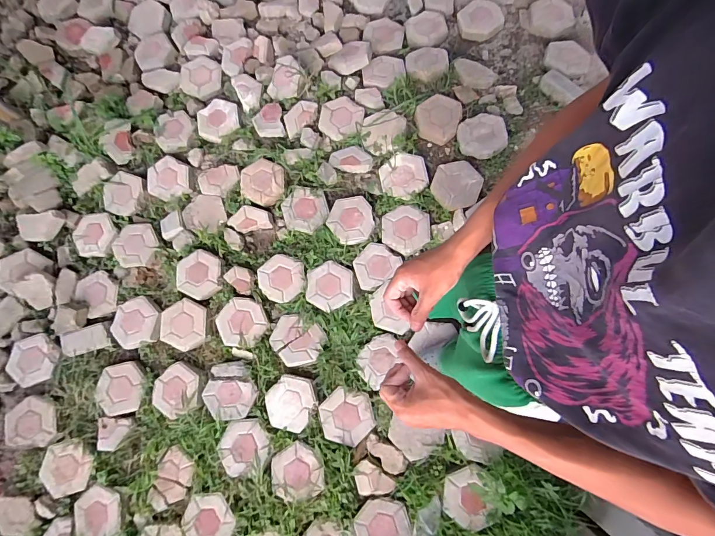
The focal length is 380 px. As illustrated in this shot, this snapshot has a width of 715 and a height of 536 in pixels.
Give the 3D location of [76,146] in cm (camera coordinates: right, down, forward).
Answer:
(-129.1, -55.9, 172.7)

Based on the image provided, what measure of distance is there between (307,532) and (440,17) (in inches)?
91.31

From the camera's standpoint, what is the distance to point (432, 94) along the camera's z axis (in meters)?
1.694

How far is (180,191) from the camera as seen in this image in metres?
1.716

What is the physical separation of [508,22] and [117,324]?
225.1 cm

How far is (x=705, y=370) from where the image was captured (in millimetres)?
198

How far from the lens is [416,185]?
159.6cm

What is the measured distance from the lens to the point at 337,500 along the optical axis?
4.425 ft

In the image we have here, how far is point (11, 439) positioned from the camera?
56.46 inches

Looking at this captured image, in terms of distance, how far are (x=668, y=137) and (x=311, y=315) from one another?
139.5cm

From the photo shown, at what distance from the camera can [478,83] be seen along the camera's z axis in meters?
1.715

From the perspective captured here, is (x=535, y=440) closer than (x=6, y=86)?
Yes

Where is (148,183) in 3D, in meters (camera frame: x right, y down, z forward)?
(-0.961, -0.387, 1.726)

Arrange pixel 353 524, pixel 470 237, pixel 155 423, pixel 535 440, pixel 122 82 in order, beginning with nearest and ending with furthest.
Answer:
1. pixel 535 440
2. pixel 470 237
3. pixel 353 524
4. pixel 155 423
5. pixel 122 82

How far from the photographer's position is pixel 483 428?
0.425m

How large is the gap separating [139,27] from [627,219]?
239.5cm

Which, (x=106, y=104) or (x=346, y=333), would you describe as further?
(x=106, y=104)

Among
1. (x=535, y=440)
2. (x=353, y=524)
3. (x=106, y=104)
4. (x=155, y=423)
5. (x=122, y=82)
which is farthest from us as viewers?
(x=122, y=82)

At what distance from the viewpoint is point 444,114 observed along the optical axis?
5.388 feet

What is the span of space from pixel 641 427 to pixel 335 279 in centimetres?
134.1

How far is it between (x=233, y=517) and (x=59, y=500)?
2.232 ft

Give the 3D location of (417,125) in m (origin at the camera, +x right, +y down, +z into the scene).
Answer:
(0.266, -0.628, 1.653)
